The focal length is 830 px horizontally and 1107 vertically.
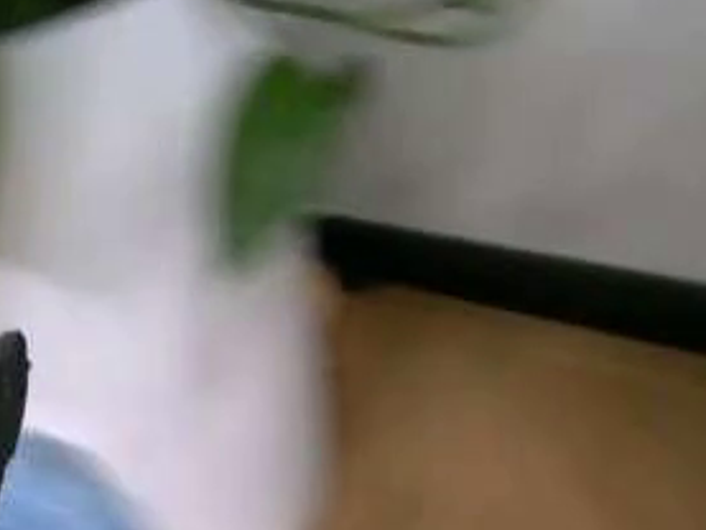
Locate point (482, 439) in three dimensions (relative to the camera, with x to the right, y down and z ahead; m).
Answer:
(0.130, 0.133, 0.835)

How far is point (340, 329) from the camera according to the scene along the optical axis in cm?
101.6

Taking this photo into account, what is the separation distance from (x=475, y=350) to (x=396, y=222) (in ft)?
0.564

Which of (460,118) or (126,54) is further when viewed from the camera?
(460,118)

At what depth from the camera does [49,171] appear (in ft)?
1.735

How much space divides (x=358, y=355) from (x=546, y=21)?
34.2 cm

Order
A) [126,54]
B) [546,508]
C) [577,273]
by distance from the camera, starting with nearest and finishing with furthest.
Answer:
[126,54], [546,508], [577,273]

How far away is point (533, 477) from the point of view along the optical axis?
0.785m

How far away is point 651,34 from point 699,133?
84 millimetres

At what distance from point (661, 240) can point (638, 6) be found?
0.180m

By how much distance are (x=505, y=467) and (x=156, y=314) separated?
37.7 centimetres

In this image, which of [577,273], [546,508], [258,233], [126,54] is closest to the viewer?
[258,233]

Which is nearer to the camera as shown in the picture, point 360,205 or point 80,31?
point 80,31

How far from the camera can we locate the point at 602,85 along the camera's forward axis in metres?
0.841

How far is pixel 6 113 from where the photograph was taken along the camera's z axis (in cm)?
51.0

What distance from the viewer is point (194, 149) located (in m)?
0.575

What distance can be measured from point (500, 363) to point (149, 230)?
472mm

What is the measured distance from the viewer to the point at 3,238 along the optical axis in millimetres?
539

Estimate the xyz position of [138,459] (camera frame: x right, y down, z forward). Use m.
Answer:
(-0.170, 0.115, 0.633)

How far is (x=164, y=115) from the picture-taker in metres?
0.554

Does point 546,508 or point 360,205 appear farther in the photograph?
point 360,205

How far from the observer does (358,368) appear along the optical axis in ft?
3.126

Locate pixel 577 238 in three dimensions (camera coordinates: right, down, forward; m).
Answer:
(0.240, -0.020, 0.912)
